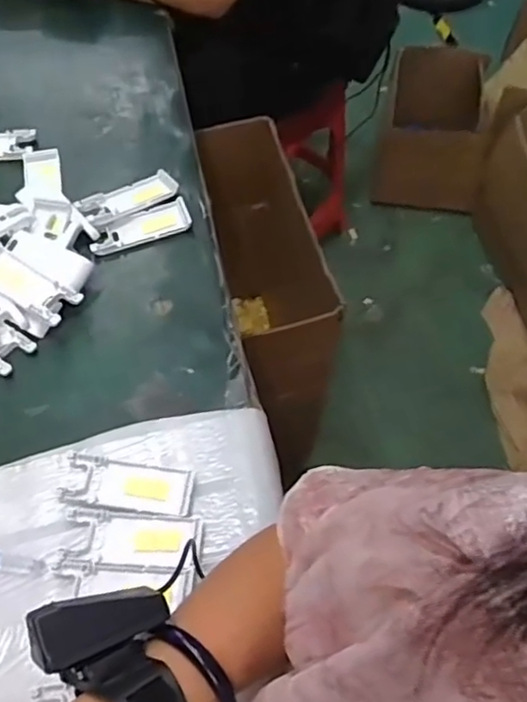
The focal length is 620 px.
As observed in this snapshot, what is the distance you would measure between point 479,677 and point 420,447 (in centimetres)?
114.1

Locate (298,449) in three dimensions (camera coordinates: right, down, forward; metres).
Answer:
(0.060, 0.168, 1.056)

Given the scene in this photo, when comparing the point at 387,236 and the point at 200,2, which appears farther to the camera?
the point at 387,236

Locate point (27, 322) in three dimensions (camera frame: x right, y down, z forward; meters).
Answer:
(-0.216, -0.027, 0.564)

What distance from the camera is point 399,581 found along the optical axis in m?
0.224

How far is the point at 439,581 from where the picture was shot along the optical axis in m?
0.216

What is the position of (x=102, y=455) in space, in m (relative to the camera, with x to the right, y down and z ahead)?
(-0.131, 0.085, 0.502)

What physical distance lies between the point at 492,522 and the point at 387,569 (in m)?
0.043

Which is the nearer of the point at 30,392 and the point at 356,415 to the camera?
the point at 30,392

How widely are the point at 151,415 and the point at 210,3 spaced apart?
605mm

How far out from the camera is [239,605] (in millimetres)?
380

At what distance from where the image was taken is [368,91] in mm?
1277

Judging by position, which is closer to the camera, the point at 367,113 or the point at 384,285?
the point at 367,113

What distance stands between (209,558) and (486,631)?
0.956 feet

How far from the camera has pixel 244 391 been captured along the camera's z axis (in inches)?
21.61

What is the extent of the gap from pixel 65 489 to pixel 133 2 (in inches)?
27.52

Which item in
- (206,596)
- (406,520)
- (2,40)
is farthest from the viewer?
(2,40)

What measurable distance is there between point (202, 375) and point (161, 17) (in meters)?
0.562

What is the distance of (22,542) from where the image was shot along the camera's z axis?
46.0 cm

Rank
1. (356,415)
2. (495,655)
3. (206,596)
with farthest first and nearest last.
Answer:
(356,415) → (206,596) → (495,655)

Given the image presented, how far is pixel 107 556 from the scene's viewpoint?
0.461 meters

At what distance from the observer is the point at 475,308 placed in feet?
4.788

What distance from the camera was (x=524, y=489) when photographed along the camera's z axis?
0.708 feet
